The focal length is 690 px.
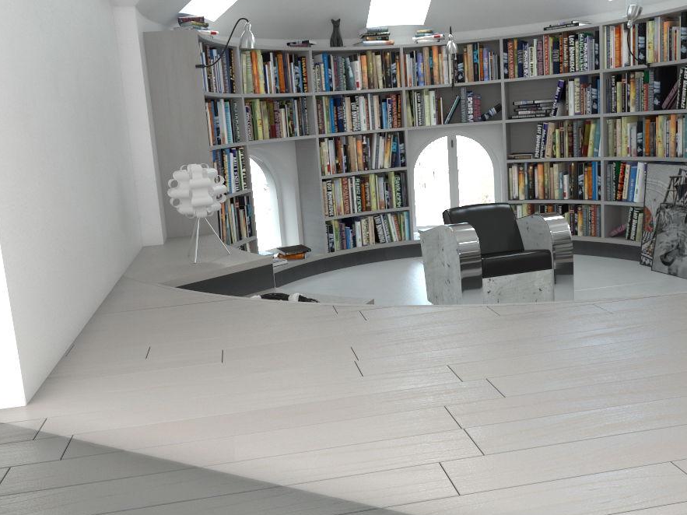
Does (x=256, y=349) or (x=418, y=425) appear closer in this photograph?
(x=418, y=425)

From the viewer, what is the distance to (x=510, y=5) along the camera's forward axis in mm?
6360

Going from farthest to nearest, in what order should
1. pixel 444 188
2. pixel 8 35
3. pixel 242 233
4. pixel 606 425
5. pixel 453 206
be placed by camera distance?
pixel 444 188 → pixel 453 206 → pixel 242 233 → pixel 8 35 → pixel 606 425

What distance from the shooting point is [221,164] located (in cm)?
519

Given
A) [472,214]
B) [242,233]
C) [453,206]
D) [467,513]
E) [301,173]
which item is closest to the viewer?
[467,513]

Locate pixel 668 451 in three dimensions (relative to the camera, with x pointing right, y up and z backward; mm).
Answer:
(654, -390, -1395)

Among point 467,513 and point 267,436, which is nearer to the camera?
point 467,513

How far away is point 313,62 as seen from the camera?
6235 mm

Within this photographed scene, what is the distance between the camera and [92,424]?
1.74 meters

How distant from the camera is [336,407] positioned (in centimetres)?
173

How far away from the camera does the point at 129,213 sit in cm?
400

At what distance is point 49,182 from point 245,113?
3.41m

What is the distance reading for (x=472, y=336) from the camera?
7.17ft

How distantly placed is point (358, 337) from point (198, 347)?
0.53 m

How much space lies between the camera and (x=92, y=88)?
3.25 m

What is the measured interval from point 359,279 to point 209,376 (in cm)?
412

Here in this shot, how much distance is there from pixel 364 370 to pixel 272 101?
438cm

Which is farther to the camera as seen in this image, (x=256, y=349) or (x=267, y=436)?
(x=256, y=349)

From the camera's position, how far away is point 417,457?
1.45 meters

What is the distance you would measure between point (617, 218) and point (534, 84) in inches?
59.3

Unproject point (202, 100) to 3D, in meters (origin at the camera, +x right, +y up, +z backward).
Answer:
(-0.94, 1.05, -4.58)

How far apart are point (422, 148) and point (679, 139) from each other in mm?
2506

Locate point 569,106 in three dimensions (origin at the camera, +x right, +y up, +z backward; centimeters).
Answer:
(206, 138, -627)
